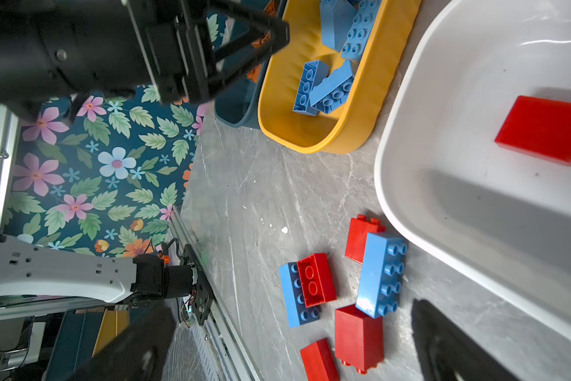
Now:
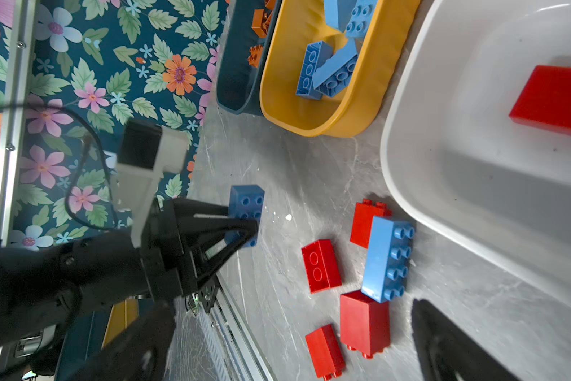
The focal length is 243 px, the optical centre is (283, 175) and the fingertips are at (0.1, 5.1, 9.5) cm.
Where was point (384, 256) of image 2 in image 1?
[377, 272]
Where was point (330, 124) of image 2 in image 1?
[327, 142]
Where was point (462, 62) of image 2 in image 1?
[451, 88]
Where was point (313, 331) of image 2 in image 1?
[308, 345]
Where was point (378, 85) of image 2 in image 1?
[372, 105]
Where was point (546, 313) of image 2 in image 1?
[531, 330]
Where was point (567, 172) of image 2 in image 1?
[548, 196]
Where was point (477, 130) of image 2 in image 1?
[464, 154]
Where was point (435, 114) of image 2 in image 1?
[426, 136]
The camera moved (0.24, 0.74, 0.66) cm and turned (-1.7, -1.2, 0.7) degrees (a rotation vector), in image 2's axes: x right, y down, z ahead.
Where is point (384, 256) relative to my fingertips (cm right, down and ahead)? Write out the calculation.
Match in image 1: (377, 272)
Lens distortion: small
With the camera's turn undone = (377, 272) rotated by (1.7, 1.2, -0.7) degrees = (383, 263)
Disparity in y = 263 − 256 = 7 px, too small to triangulate
Estimated depth ≈ 20.1 cm
Right of the camera ≈ 8.3 cm
Down from the camera ≈ 6.2 cm
Offset = (right, down, depth) − fingertips = (8.3, 6.2, 20.1) − (0.1, 5.1, 9.5) = (8.2, 1.1, 10.6) cm
Between the fingers? no
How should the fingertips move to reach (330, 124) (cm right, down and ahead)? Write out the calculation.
Match in image 1: (327, 142)
Lens distortion: small, but non-square pixels can throw off triangulation
Estimated depth ≈ 21.9 cm
Right of the camera ≈ 4.2 cm
Down from the camera ≈ -4.3 cm
Offset = (right, down, depth) − fingertips = (4.2, -4.3, 21.9) − (0.1, 5.1, 9.5) = (4.1, -9.4, 12.4) cm
Between the fingers? no
